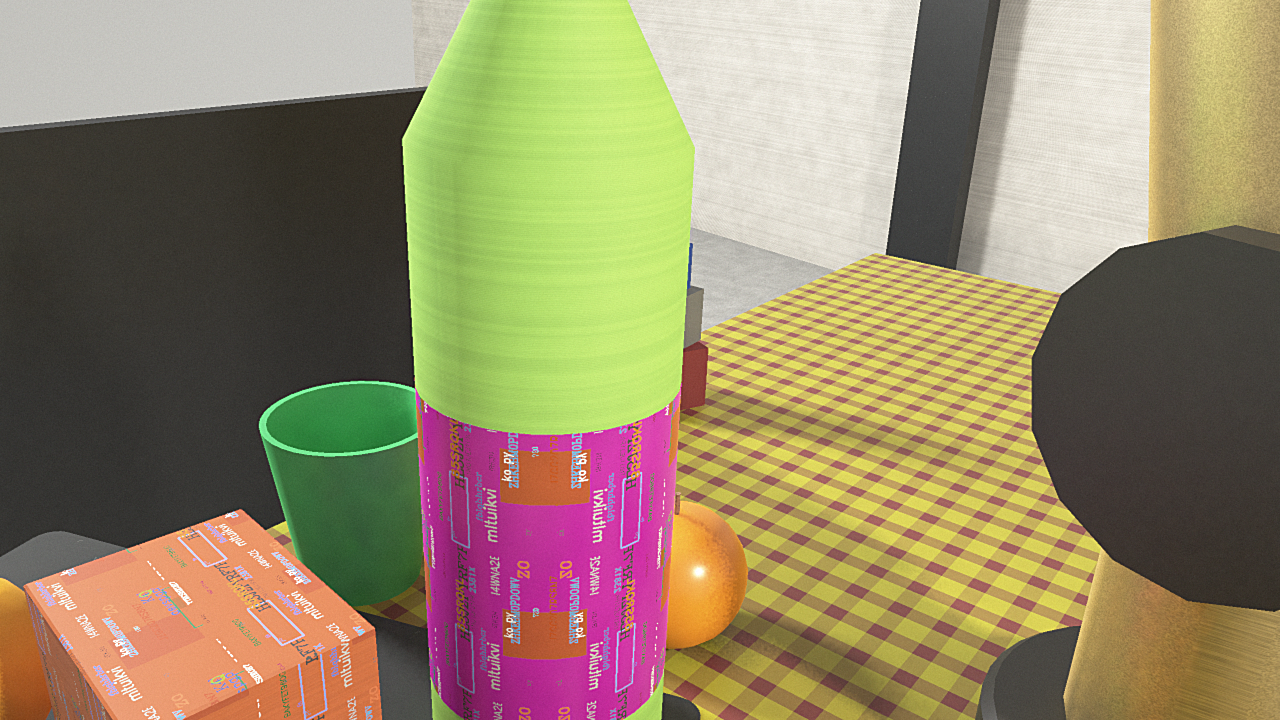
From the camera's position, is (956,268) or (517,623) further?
(956,268)

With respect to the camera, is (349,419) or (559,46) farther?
(349,419)

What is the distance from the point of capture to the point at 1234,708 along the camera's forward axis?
0.302m

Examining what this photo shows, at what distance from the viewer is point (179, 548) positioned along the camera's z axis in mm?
337

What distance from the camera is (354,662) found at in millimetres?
301

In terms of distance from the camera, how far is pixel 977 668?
0.439 meters

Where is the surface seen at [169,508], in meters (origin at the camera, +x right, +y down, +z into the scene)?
(-0.394, 0.124, 0.828)

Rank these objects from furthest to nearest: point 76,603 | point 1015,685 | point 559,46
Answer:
point 1015,685 > point 76,603 > point 559,46

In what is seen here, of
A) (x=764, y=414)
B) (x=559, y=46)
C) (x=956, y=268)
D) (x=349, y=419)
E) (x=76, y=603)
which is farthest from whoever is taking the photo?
(x=956, y=268)

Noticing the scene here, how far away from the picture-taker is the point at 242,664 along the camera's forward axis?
284 mm

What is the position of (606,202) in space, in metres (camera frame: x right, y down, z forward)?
(-0.009, -0.043, 0.268)

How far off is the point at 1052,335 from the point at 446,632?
0.218 meters

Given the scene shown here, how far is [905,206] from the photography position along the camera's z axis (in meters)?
2.955

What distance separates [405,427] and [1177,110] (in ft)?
1.167

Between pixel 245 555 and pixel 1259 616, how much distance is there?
12.53 inches

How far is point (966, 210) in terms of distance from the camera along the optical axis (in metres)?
3.050

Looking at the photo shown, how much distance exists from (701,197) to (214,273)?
3.171 m

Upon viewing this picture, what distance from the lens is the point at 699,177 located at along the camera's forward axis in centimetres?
385.3

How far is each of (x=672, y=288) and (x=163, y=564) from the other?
19.3cm

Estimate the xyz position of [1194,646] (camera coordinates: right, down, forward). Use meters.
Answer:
(0.169, 0.088, 0.302)

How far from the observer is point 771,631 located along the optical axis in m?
0.457

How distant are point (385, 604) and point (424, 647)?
40 mm

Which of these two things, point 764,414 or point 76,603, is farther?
point 764,414
